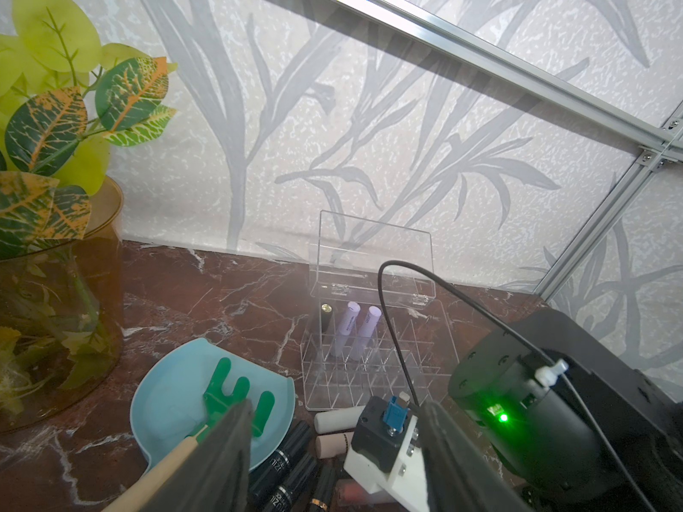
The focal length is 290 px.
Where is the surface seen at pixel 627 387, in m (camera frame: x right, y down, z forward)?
(0.128, 0.055, 0.133)

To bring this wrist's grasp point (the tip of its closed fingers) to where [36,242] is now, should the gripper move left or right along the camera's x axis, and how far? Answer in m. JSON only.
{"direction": "left", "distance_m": 0.177}

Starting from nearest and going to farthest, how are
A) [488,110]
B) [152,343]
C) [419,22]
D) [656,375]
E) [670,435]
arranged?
[670,435] < [152,343] < [419,22] < [488,110] < [656,375]

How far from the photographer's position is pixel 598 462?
129mm

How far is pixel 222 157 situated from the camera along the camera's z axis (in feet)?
1.494

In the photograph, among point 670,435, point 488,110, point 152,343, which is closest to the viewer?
point 670,435

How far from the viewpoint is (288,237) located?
558 mm

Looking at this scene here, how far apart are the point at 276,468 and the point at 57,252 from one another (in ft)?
0.757

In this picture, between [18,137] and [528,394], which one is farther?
[18,137]

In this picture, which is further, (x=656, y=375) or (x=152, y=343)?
(x=656, y=375)

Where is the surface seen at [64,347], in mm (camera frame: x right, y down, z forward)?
(-237, 73, 238)

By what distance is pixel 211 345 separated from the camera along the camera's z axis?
342 mm

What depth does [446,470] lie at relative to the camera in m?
0.072

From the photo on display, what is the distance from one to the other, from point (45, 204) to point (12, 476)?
203mm

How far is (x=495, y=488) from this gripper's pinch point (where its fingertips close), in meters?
0.049

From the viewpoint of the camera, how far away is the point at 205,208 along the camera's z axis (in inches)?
19.30

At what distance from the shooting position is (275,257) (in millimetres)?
553

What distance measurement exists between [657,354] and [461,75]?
660 mm

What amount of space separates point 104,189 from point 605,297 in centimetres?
96.0

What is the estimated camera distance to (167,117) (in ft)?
0.676

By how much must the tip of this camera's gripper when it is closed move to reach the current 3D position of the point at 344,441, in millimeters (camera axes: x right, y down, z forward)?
(5, 126, 196)

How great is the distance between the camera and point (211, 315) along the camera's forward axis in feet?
1.259

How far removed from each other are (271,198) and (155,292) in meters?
0.230

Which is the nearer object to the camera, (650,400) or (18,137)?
(650,400)

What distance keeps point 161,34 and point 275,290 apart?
358mm

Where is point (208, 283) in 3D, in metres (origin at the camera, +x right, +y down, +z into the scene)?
(-0.202, 0.038, 0.429)

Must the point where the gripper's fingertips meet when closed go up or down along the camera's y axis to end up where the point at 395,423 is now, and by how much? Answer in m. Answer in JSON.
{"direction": "down", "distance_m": 0.063}
